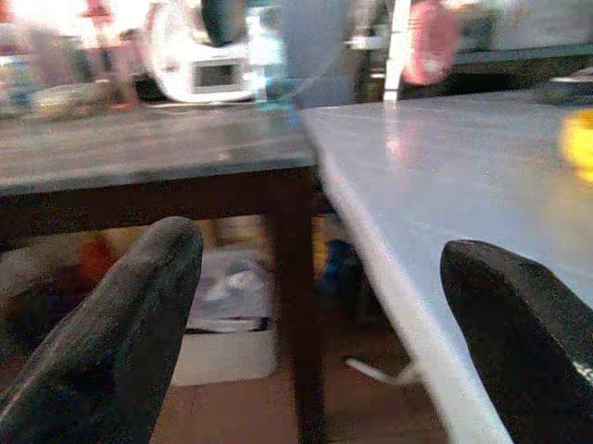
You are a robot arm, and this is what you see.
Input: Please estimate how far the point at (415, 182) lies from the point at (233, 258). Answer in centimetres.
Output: 76.9 centimetres.
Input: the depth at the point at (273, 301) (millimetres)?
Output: 964 millimetres.
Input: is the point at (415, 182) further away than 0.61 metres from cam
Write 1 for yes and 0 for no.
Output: 0
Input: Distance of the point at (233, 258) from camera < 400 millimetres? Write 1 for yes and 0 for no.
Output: 0
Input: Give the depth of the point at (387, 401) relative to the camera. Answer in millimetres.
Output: 949 millimetres.
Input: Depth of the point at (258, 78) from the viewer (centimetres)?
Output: 78.5 centimetres.
